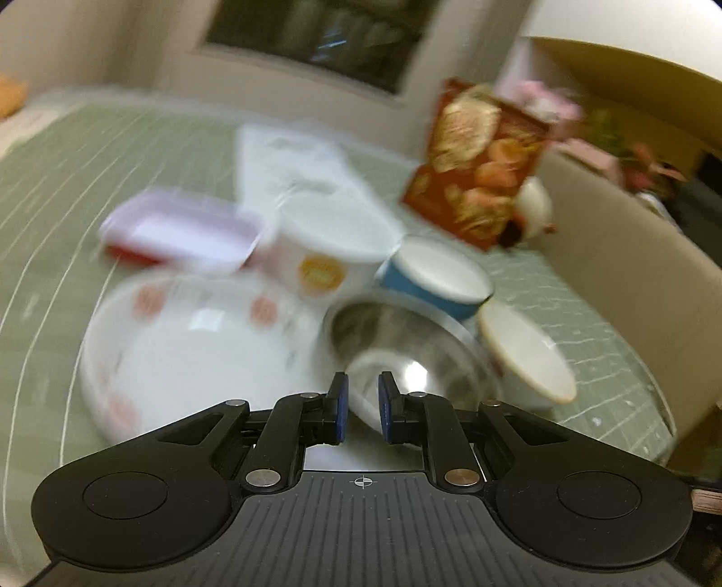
estimated depth of the point at x=260, y=167 = 61.5 centimetres
the point at x=528, y=62–the point at x=258, y=124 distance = 133.4 centimetres
nearer the camera, the point at x=576, y=286 or the point at x=528, y=62 = the point at x=576, y=286
the point at x=258, y=124 farther than the point at x=501, y=342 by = 52.0 centimetres
farther object (the point at x=450, y=54 | the point at x=320, y=468) = the point at x=450, y=54
